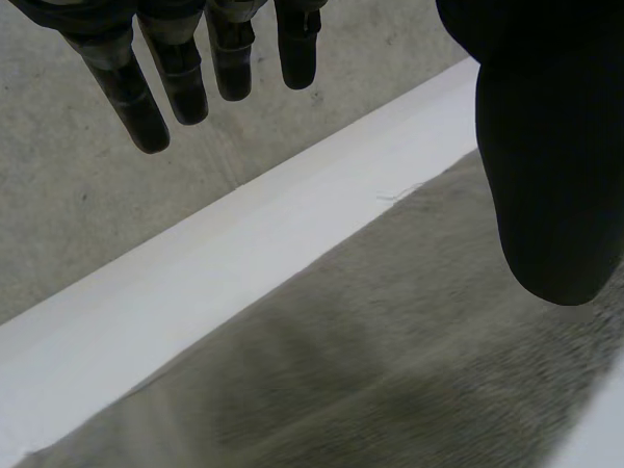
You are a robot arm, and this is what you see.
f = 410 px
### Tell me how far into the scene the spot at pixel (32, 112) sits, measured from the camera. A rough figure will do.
Looks like 54 centimeters.

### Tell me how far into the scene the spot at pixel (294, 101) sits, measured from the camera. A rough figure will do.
Looks like 73 centimeters.

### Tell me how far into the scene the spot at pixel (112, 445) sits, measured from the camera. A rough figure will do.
Looks like 24 centimeters.

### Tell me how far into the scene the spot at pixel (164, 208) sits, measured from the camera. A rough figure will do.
Looks like 64 centimeters.

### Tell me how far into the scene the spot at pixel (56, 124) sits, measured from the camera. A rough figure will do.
Looks like 55 centimeters.

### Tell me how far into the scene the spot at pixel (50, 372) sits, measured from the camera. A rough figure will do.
Looks like 35 centimeters.

